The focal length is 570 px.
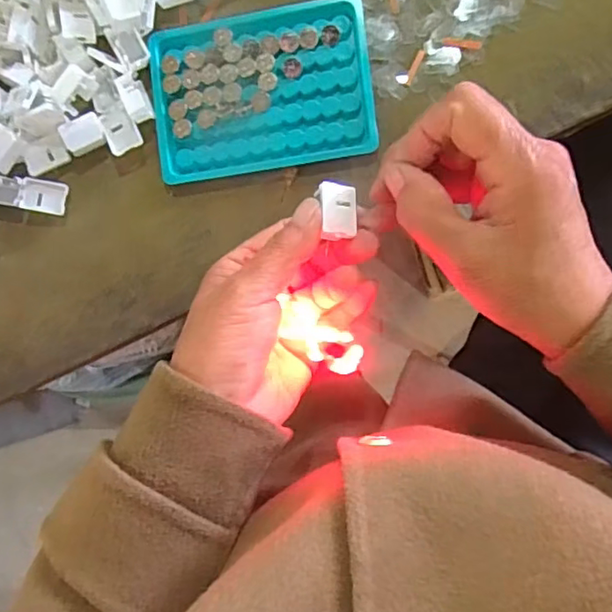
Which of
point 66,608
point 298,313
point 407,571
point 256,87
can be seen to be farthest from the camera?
point 256,87

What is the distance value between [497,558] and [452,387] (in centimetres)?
19.3

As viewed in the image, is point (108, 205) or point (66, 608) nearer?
point (66, 608)

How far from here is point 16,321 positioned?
360 mm

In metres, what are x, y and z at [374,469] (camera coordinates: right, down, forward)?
(0.027, 0.063, 0.221)

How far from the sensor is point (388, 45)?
335mm

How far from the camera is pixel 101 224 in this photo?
0.357 metres

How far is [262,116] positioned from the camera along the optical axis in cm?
34.0

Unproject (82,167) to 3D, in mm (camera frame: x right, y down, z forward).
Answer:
(-139, -86, 357)

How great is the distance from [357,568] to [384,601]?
13 millimetres

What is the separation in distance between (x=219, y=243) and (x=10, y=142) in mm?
138

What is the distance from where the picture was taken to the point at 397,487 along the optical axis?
0.214 meters

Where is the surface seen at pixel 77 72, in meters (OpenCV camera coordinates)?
(-0.132, -0.135, 0.333)

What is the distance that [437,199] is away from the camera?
248 mm

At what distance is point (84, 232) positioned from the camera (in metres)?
0.358

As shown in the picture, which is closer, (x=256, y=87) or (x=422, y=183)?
(x=422, y=183)

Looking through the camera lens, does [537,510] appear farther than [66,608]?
No

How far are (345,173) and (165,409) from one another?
0.173 m

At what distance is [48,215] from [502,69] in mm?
282

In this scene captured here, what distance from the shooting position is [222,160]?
13.65 inches

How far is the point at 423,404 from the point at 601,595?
7.91 inches

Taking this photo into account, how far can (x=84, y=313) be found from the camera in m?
0.353

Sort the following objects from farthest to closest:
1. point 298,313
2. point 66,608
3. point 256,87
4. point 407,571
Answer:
point 256,87, point 298,313, point 66,608, point 407,571
